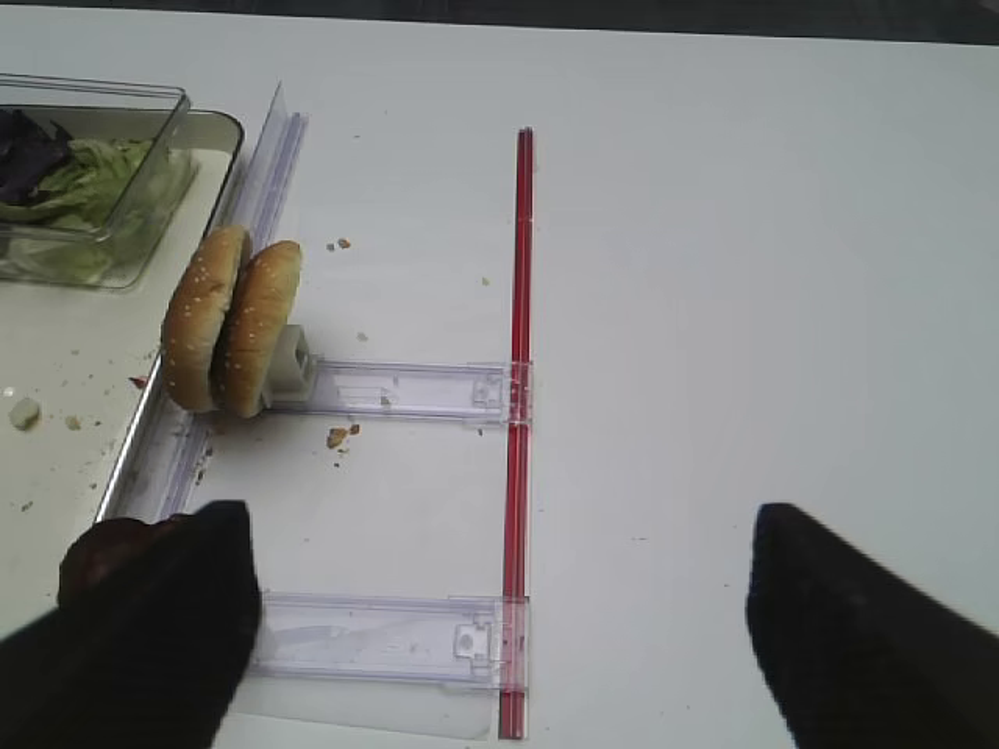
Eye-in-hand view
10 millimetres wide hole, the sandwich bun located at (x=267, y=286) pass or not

No.

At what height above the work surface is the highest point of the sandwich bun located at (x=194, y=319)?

96 millimetres.

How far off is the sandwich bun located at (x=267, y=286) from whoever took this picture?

345 millimetres.

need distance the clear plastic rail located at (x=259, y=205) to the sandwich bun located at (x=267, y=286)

176 millimetres.

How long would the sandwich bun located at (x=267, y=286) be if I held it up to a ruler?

81 millimetres.

